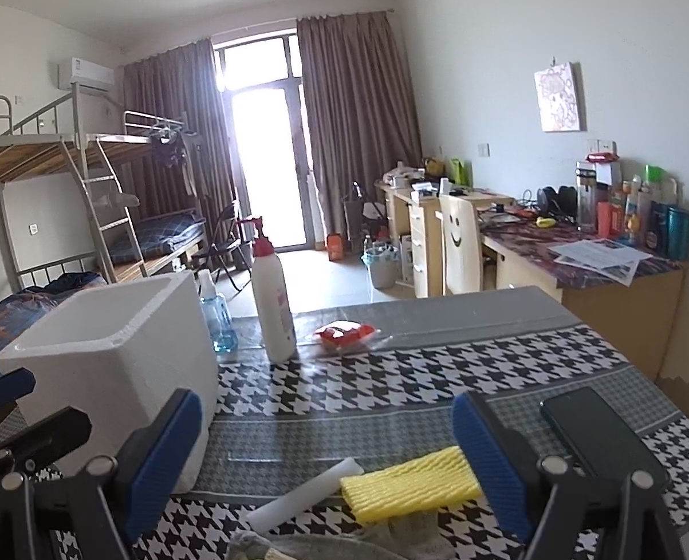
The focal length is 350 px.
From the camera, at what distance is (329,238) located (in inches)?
139.41

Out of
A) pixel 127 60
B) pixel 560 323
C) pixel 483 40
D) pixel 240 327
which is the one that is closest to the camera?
pixel 560 323

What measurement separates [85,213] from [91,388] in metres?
3.494

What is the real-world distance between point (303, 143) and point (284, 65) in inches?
38.76

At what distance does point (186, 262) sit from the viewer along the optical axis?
3.249 m

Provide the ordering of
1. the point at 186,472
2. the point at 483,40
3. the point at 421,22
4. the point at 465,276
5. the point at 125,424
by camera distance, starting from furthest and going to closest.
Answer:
the point at 421,22
the point at 483,40
the point at 465,276
the point at 186,472
the point at 125,424

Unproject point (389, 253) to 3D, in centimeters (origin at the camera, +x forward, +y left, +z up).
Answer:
(264.7, -33.8, 19.8)

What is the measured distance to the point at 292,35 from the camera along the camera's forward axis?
3.264 m

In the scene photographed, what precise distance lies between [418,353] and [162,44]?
4.481 meters

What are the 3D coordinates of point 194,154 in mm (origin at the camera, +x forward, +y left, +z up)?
(3354, 1584, 1361)

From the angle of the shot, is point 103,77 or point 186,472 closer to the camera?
point 186,472

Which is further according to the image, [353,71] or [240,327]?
[353,71]

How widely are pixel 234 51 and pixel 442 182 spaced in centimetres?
312.3

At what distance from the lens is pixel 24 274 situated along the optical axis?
1808mm

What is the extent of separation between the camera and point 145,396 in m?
0.216

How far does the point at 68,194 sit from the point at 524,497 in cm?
361.5

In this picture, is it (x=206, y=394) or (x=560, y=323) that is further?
(x=560, y=323)

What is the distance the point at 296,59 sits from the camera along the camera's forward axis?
337.9 cm

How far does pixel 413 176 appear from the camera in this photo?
284.3 centimetres

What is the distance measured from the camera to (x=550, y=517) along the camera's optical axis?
50mm

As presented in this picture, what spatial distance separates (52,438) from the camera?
3.67 inches

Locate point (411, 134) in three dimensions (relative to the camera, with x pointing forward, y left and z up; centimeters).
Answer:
(354.8, -73.8, 158.5)

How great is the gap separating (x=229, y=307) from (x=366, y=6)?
3.541m
